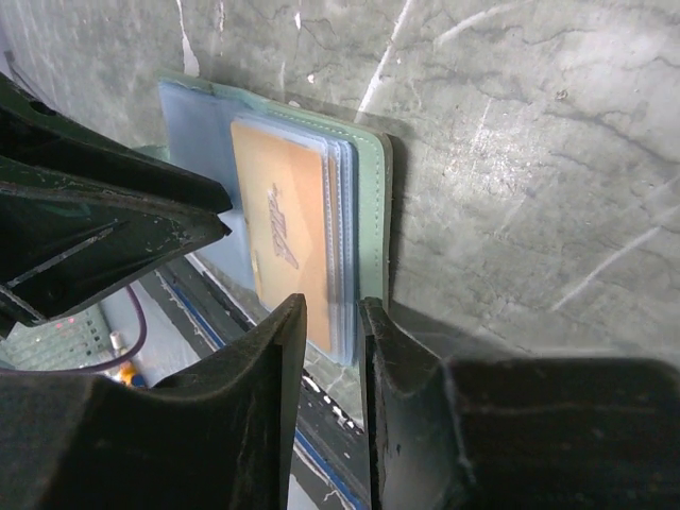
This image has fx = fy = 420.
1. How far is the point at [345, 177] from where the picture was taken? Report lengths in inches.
approximately 5.0 inches
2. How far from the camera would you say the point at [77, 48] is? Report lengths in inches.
approximately 12.5 inches
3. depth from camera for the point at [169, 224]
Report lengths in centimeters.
approximately 16.3 centimeters
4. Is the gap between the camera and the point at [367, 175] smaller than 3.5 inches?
no
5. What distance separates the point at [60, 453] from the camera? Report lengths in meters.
approximately 0.030 meters
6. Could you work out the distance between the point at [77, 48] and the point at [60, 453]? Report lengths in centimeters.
approximately 38.4 centimeters
